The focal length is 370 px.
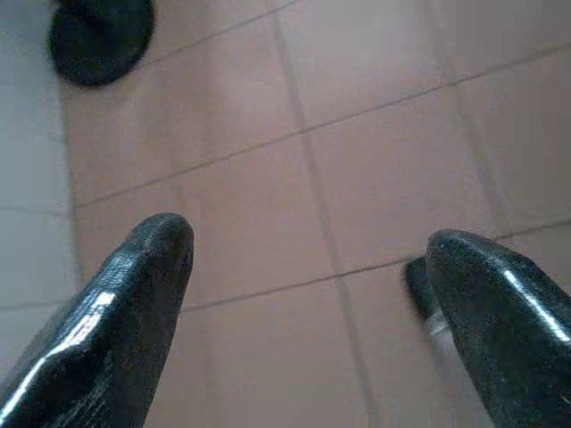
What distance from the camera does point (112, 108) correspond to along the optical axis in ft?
2.933

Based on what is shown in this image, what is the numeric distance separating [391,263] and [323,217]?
0.154 meters

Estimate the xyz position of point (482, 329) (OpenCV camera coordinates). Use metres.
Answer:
(0.040, 0.024, 0.076)

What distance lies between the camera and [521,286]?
0.215 feet

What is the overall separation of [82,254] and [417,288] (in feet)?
2.512

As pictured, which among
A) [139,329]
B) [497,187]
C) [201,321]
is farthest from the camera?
[201,321]

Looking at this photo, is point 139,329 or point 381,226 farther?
point 381,226

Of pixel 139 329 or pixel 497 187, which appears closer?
pixel 139 329

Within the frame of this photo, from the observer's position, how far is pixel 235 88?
2.676 ft

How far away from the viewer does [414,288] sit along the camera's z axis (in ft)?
2.056

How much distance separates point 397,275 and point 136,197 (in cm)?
60.9

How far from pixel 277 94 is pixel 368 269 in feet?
1.364

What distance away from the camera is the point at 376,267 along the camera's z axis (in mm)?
667

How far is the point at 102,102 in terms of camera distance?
2.968 ft

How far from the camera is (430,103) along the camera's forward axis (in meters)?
0.683

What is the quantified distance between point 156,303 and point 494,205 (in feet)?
2.196

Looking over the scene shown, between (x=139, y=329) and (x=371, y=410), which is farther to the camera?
(x=371, y=410)

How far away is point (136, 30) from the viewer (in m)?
0.880

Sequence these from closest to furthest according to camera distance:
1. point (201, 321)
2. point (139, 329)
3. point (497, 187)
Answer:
point (139, 329) → point (497, 187) → point (201, 321)

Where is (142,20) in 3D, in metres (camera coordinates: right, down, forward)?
(-0.364, -0.474, 0.881)

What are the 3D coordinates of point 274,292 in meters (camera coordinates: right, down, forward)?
(-0.032, 0.159, 0.719)

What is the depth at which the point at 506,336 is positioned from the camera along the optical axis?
68 mm
